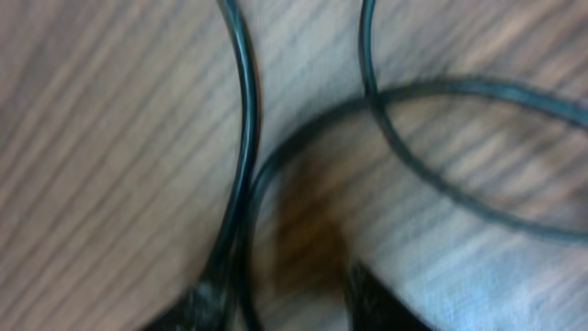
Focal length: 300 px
What's the z-distance of the point at x=156, y=267 from the camera? Reply in plain English. Roughly 11 cm.
What's the z-distance of the point at x=35, y=58 from the camera? Reply in plain English. Roughly 11 cm.
What's the z-distance of the point at x=333, y=307 from the camera? Reply in plain English. Roughly 10 cm.
What's the z-distance of the point at x=435, y=145 from the camera? Reply in plain English. Roughly 9 cm.
What's the z-distance of the point at x=333, y=162 from the camera? Reply in plain English. Roughly 10 cm.
